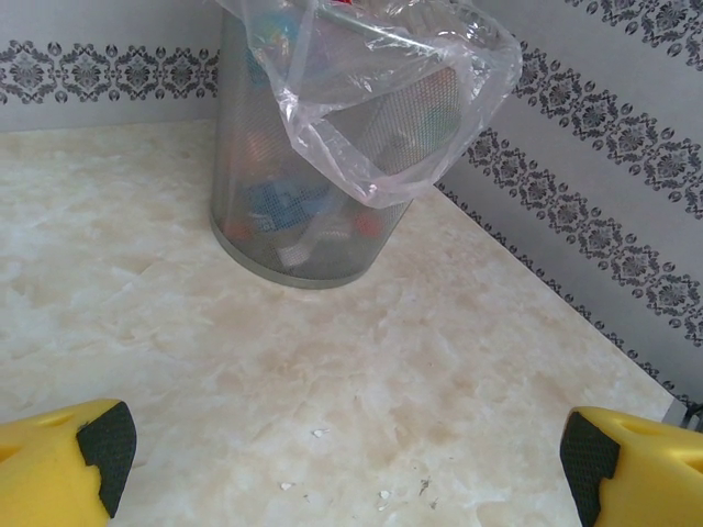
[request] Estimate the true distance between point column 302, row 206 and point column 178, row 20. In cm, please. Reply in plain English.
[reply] ~33.9cm
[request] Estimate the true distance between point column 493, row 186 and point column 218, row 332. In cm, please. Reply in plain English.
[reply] ~54.6cm
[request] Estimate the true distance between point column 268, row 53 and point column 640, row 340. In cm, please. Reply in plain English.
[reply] ~64.9cm
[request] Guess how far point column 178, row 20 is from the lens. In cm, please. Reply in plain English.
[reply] Roughly 53.8cm.
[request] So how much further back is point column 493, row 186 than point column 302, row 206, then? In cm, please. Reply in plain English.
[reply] About 35.1cm further away.
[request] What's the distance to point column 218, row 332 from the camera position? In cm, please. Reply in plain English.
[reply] Point column 218, row 332 sits about 40.6cm away.
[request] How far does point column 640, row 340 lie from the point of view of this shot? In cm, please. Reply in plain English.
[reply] I'd estimate 63.4cm.
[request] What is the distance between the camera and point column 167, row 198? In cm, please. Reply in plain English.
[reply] I'd estimate 51.0cm.
